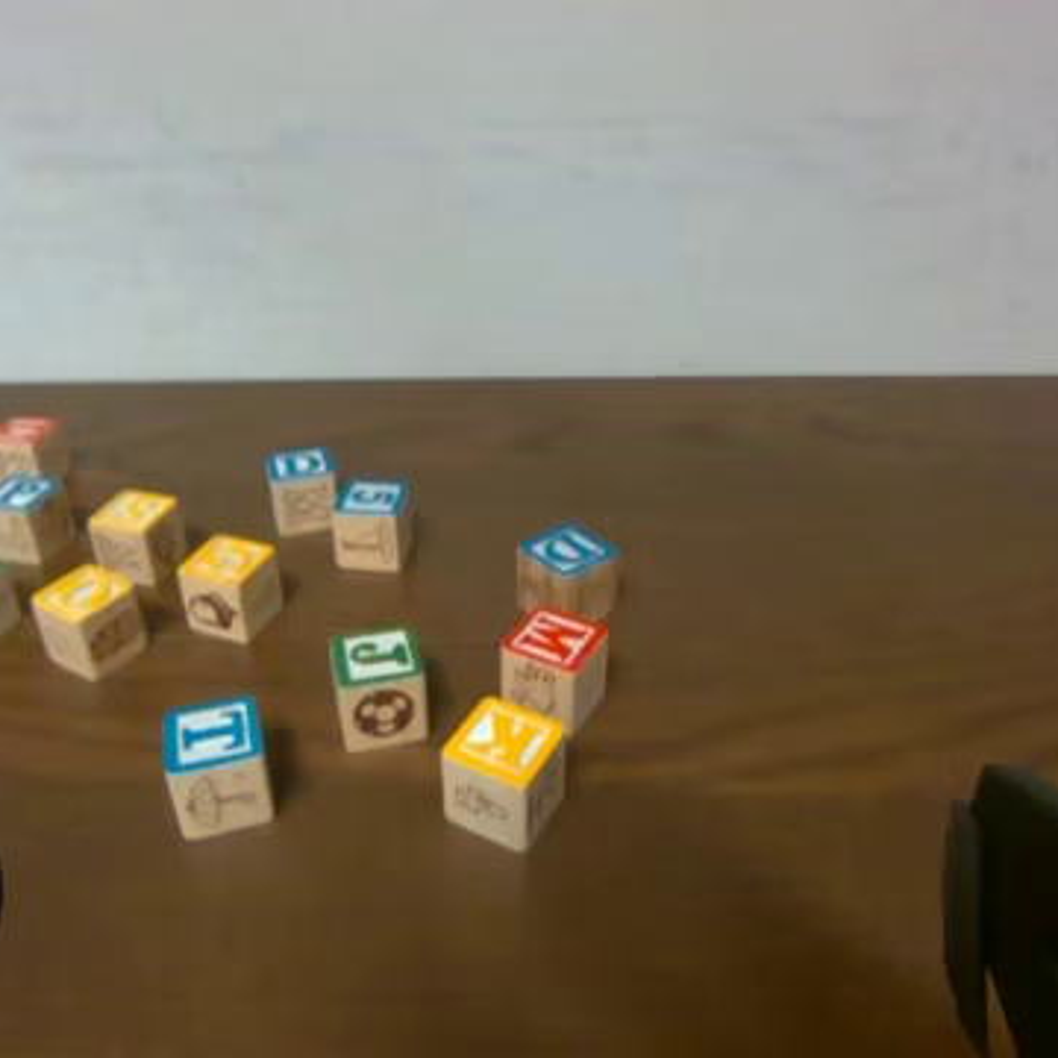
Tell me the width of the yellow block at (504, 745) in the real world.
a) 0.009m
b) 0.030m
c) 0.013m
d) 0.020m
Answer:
b
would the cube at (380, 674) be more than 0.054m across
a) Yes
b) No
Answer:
b
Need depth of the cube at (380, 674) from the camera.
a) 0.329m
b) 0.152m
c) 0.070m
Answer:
a
